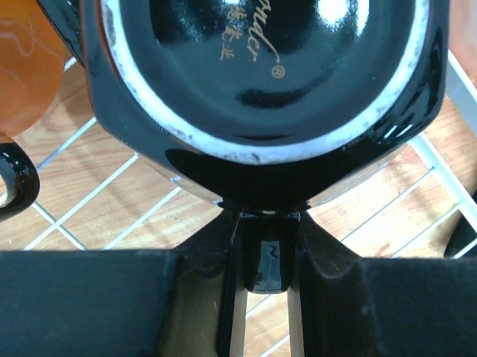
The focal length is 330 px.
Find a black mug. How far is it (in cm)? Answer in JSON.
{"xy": [263, 78], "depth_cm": 8.0}
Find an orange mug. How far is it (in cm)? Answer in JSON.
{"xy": [31, 50], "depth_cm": 13.0}
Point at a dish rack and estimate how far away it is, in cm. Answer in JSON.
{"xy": [462, 91], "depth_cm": 10.5}
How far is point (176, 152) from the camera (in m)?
0.08
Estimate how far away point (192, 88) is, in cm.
7.8
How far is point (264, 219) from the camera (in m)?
0.10
